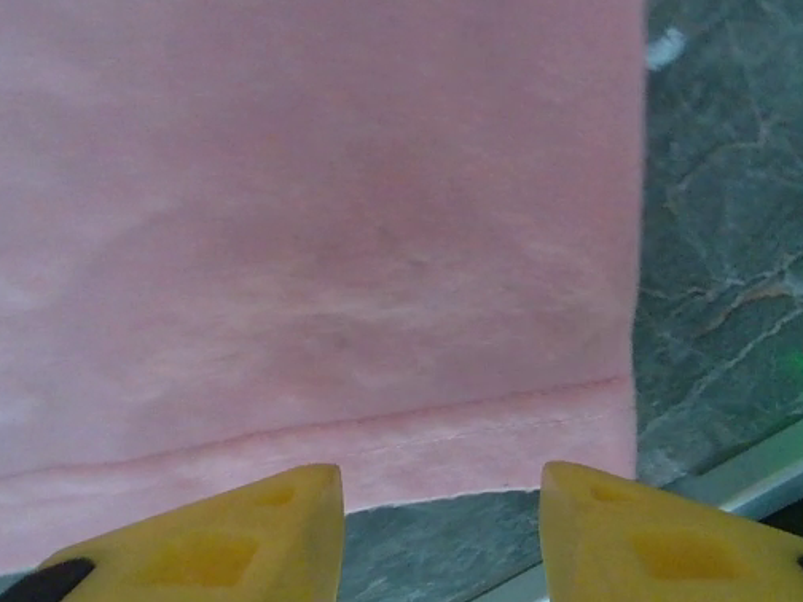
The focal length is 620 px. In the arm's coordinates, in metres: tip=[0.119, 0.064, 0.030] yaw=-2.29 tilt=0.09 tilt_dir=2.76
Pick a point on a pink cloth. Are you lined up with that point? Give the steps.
Pink cloth: at (281, 156)
Spot straight below the gripper: (436, 392)
Gap right in the picture ≈ -0.021 m
Gap up in the picture ≈ 0.045 m
Picture right, in the arm's axes = (cos(yaw), sin(yaw)) = (cos(-2.29), sin(-2.29)) = (-0.659, -0.752)
Picture up, in the arm's axes = (-sin(yaw), cos(yaw)) = (0.752, -0.659)
Move = gap right × picture right + gap up × picture up = -0.021 × (-0.659, -0.752) + 0.045 × (0.752, -0.659) = (0.048, -0.014) m
Goal = tip + move = (0.119, 0.064) + (0.048, -0.014) = (0.167, 0.050) m
Distance to move = √(0.048² + (-0.014)²) = 0.050 m
Lined up (within 0.02 m)? 0.050 ≥ 0.02, so no
